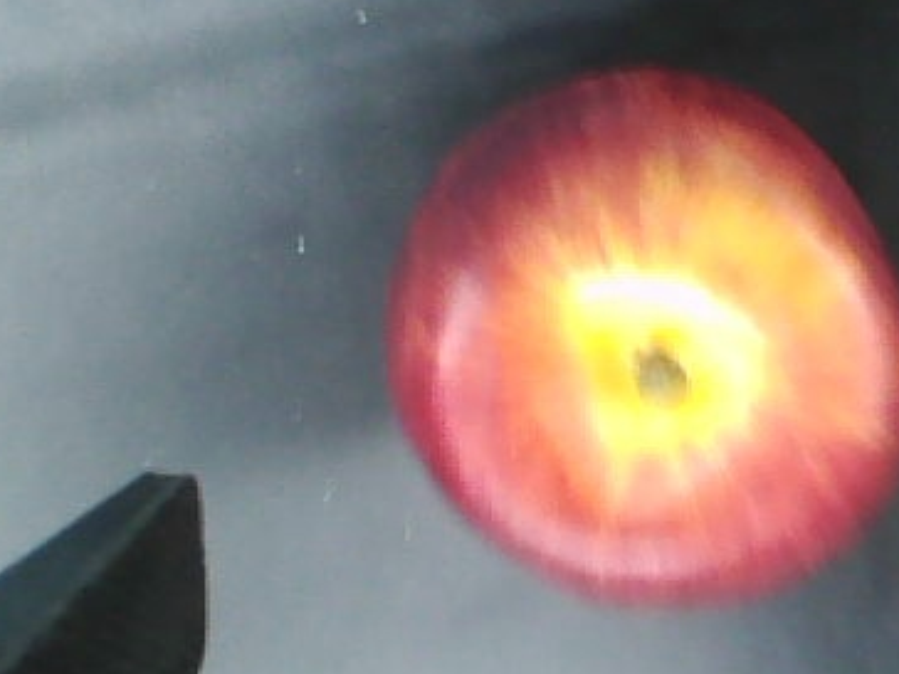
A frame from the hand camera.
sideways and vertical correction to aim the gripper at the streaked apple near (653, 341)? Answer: 0.7 cm to the right / 0.4 cm up.
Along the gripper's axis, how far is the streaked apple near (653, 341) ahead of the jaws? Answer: 4.5 cm.
